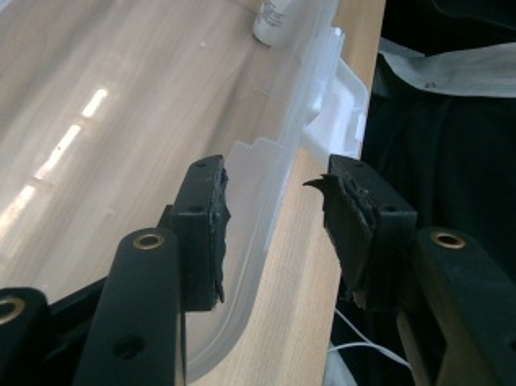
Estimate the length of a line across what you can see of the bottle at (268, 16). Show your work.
Real size ≈ 2.4 cm
Endpoints: (258, 14), (285, 21)
Size in pixels = √((285 - 258)² + (21 - 14)²) = 28 px
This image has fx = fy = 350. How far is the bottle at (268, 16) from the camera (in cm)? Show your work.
Depth = focal length × real size / size in pixels = 350 × 2.4 / 28 = 30.0 cm
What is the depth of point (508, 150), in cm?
26.4
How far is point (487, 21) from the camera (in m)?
0.388
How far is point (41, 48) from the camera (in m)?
0.248
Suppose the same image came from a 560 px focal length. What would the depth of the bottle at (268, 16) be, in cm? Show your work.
Depth = focal length × real size / size in pixels = 560 × 2.4 / 28 = 48.0 cm
